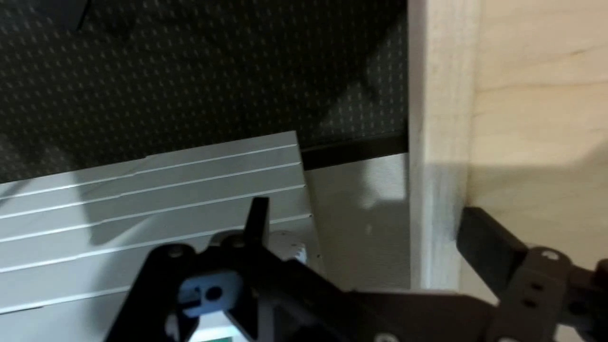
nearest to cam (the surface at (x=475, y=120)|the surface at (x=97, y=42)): surface at (x=475, y=120)
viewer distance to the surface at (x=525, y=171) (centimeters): 15
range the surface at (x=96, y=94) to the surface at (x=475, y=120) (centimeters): 88
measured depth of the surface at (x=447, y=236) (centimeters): 16
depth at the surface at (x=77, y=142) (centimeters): 86
